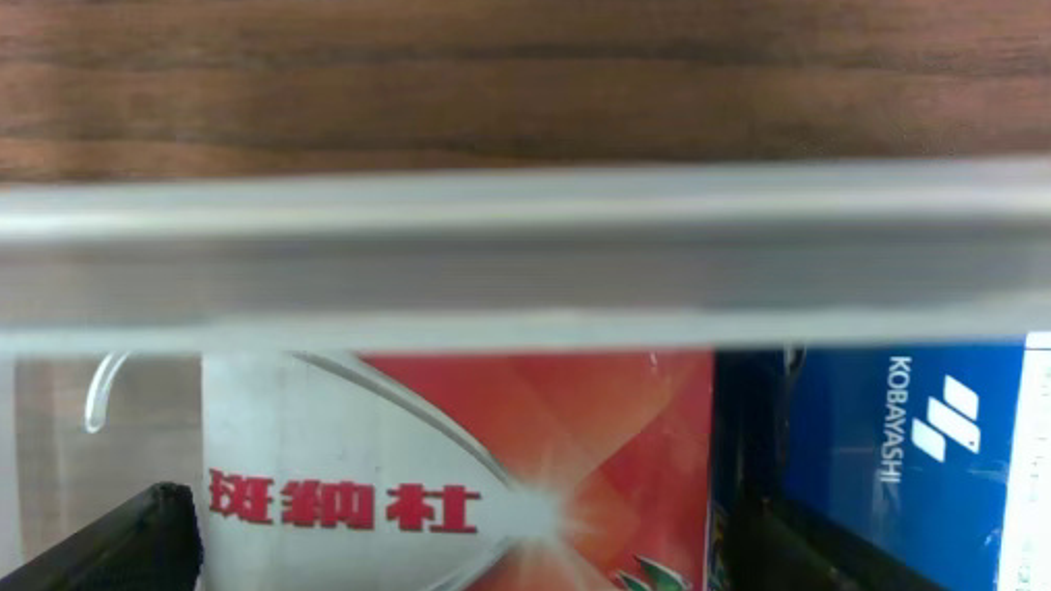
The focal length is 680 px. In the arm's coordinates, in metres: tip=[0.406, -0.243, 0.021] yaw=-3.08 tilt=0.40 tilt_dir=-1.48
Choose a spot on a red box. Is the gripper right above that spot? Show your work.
Red box: pixel (463, 430)
Going straight down, the gripper lands at: (440, 515)
Offset right in the picture: about 0.002 m
Offset up in the picture: about 0.018 m
Picture right, in the arm's axes = (cos(yaw), sin(yaw)) = (cos(-3.08), sin(-3.08)) = (-0.998, -0.062)
Picture up, in the arm's axes = (-sin(yaw), cos(yaw)) = (0.062, -0.998)
Move = offset right * picture right + offset up * picture up = 0.002 * (-0.998, -0.062) + 0.018 * (0.062, -0.998) = (-0.001, -0.018) m
Goal = tip + move = (0.406, -0.243) + (-0.001, -0.018) = (0.405, -0.261) m
Length of the move = sqrt((-0.001)^2 + (-0.018)^2) = 0.018 m
Lined up (within 0.02 m)? 0.018 < 0.02, so yes
